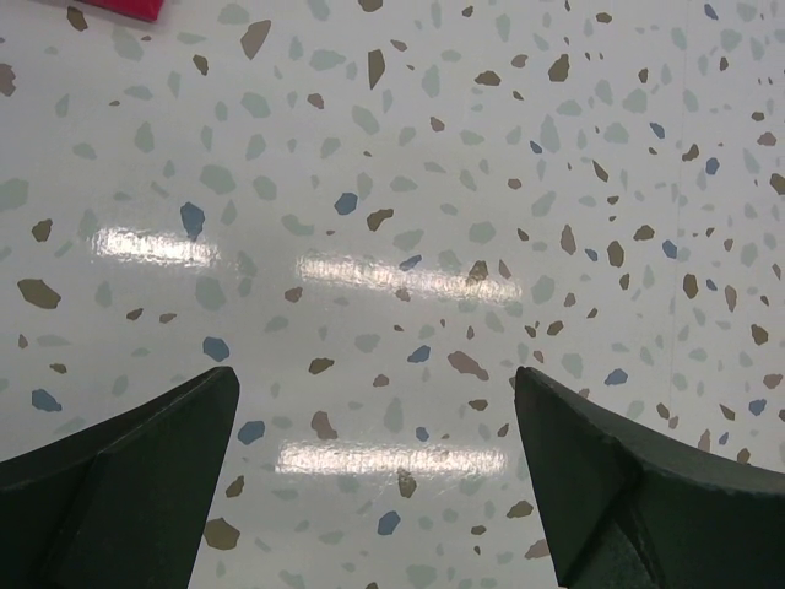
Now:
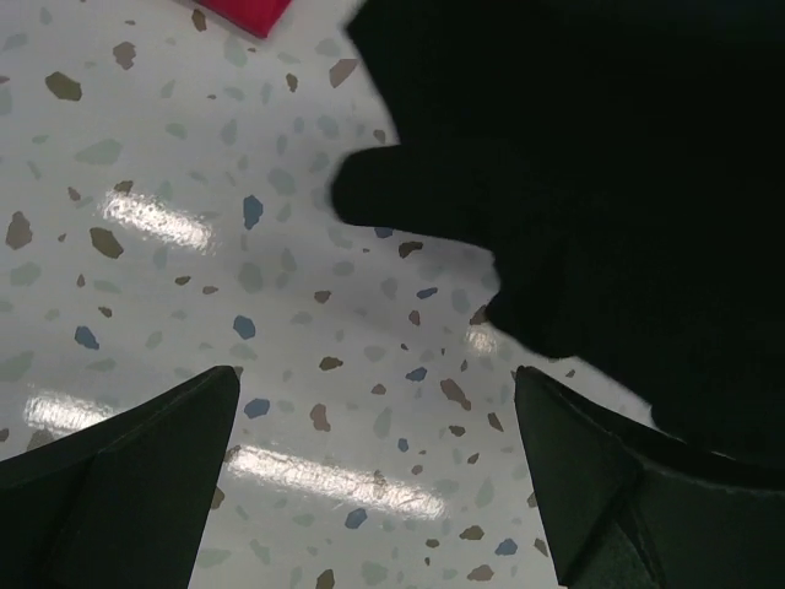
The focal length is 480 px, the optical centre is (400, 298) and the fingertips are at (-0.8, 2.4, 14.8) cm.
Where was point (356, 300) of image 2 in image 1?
[332, 289]
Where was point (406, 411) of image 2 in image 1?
[417, 397]
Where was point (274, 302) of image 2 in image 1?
[241, 314]
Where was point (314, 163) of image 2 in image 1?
[249, 149]
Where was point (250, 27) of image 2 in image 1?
[136, 12]
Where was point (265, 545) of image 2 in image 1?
[296, 573]
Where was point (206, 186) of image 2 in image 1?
[134, 205]
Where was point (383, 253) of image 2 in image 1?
[350, 231]
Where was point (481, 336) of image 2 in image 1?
[482, 297]
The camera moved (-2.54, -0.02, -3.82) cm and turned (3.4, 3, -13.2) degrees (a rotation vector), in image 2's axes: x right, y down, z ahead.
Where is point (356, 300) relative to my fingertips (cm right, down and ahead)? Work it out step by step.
Match in image 1: (332, 289)
Lens distortion: small
With the camera's turn undone = (332, 289) rotated by (-3.4, -3, 13.2) degrees = (307, 299)
Shift in x = 307 − 356 = -49 px
Pixels from centre = 307 − 400 = -93 px
Depth = (focal length × move right − pixels from centre × move ahead) / shift = (480 × (-2.54) − (-93) × (-3.82)) / (-49) = (-1219.2 − 355.26) / (-49) = -1574.46 / (-49) = 32.1 cm
Right of the camera = (x − centre x) × depth / focal length = (356 − 400) × 32.1 / 480 = -2.9 cm
Down from the camera = (y − centre y) × depth / focal length = (300 − 298) × 32.1 / 480 = 0.1 cm
From the fingertips = (right, down, depth) − fingertips = (-2.9, 0.1, 32.1) − (-0.8, 2.4, 14.8) = (-2.1, -2.3, 17.3) cm
Between the fingers? no
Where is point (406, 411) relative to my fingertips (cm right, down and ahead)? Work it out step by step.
Match in image 1: (417, 397)
Lens distortion: small
With the camera's turn undone = (417, 397) rotated by (-3.4, -3, 13.2) degrees = (365, 425)
Shift in x = 365 − 406 = -41 px
Pixels from centre = 365 − 400 = -35 px
Depth = (focal length × move right − pixels from centre × move ahead) / shift = (480 × (-2.54) − (-35) × (-3.82)) / (-41) = (-1219.2 − 133.7) / (-41) = -1352.9 / (-41) = 33.0 cm
Right of the camera = (x − centre x) × depth / focal length = (406 − 400) × 33.0 / 480 = 0.4 cm
Down from the camera = (y − centre y) × depth / focal length = (411 − 298) × 33.0 / 480 = 7.8 cm
From the fingertips = (right, down, depth) − fingertips = (0.4, 7.8, 33.0) − (-0.8, 2.4, 14.8) = (1.2, 5.4, 18.2) cm
Between the fingers? no
